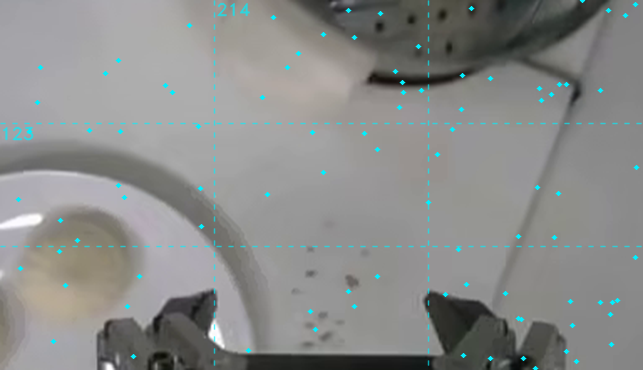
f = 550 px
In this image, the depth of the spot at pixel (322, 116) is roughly 49 centimeters.
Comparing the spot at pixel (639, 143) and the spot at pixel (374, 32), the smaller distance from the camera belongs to the spot at pixel (374, 32).
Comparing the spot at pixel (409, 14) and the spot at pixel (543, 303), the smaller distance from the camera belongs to the spot at pixel (409, 14).
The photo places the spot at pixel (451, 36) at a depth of 37 centimeters.
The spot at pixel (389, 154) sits 51 centimeters from the camera.
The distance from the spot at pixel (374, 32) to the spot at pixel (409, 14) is 3 centimeters.
